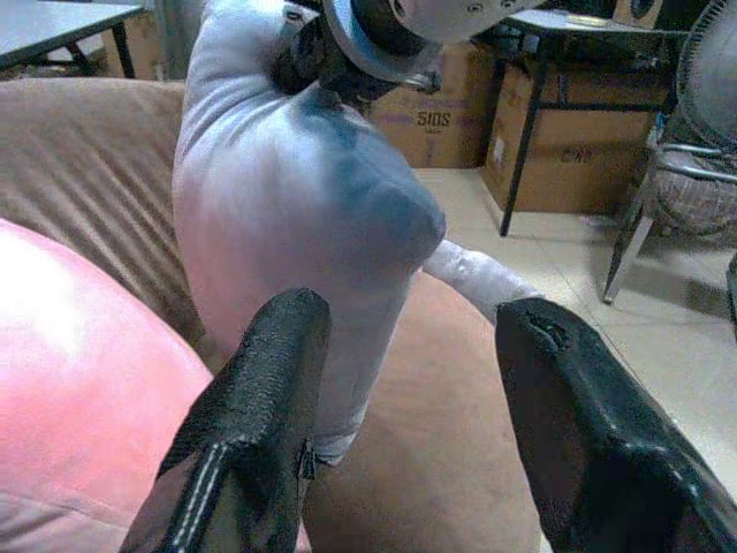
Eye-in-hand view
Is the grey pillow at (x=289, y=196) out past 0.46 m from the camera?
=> No
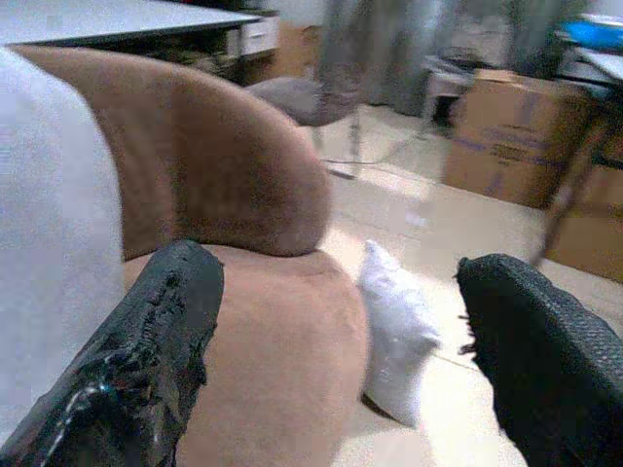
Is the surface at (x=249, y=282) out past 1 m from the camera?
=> No
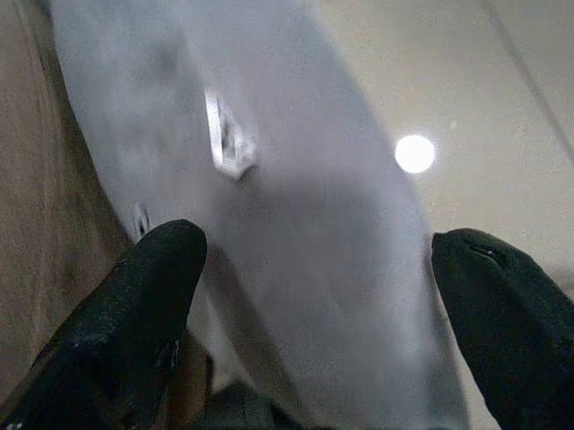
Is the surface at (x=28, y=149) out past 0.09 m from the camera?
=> Yes
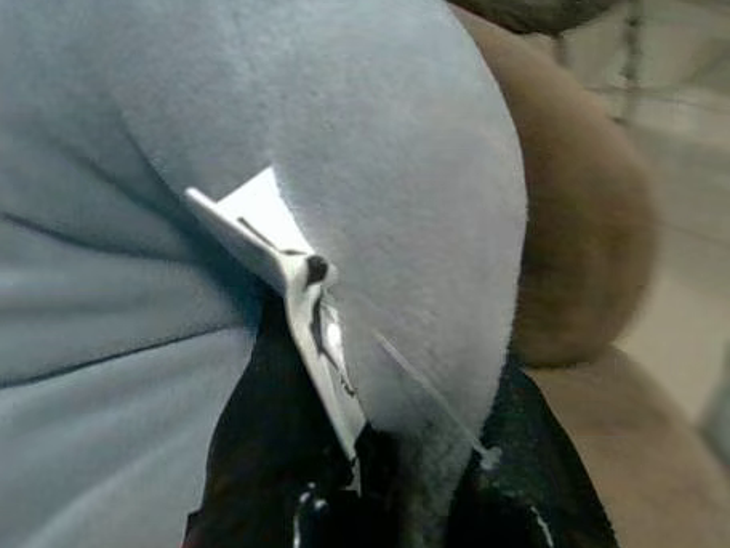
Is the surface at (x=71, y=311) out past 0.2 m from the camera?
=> No
